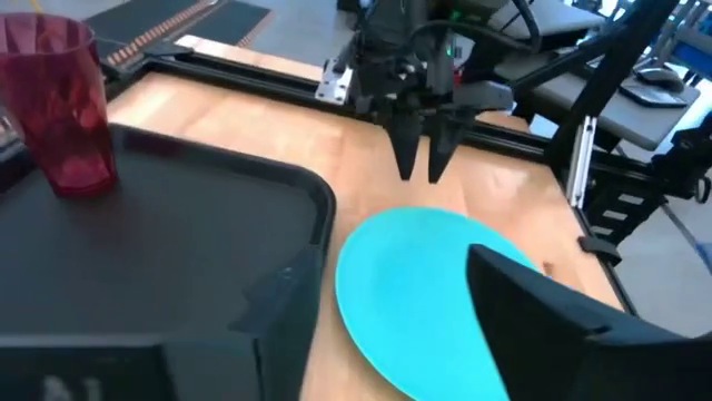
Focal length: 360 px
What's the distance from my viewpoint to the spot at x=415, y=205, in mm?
~484 millimetres
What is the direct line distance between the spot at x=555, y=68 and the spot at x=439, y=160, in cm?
~31.8 centimetres
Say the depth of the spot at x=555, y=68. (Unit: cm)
~55.3 centimetres
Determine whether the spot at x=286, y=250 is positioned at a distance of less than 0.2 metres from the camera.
Nope
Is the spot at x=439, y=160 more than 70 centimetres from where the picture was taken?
Nope
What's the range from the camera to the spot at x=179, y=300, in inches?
~12.5 inches
